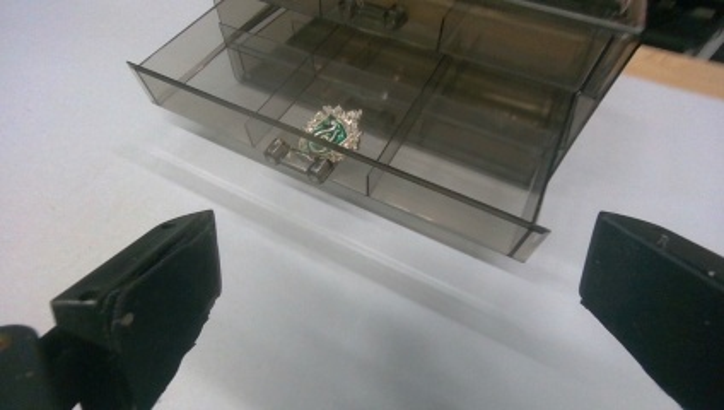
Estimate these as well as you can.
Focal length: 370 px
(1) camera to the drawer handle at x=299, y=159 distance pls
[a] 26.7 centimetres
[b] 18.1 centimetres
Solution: [b] 18.1 centimetres
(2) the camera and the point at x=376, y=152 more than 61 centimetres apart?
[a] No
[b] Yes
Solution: [a] No
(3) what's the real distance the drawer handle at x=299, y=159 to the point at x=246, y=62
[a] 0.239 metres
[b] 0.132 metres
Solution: [b] 0.132 metres
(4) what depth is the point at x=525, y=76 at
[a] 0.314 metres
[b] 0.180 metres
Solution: [b] 0.180 metres
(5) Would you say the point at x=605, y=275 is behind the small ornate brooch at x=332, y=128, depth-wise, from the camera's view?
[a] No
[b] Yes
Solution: [a] No
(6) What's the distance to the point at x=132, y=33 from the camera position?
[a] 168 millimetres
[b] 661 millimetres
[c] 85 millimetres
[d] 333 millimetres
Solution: [d] 333 millimetres
